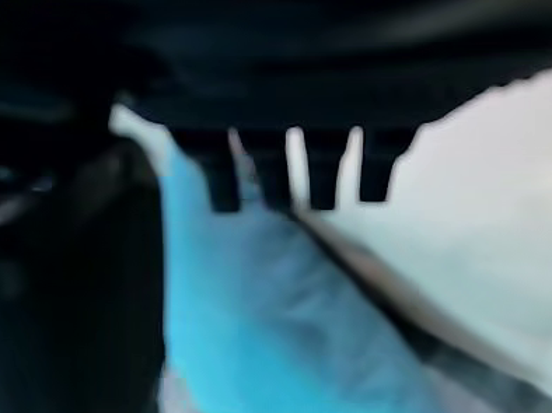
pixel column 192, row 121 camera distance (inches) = 2.9
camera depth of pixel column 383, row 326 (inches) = 18.5
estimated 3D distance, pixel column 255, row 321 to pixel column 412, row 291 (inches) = 7.3
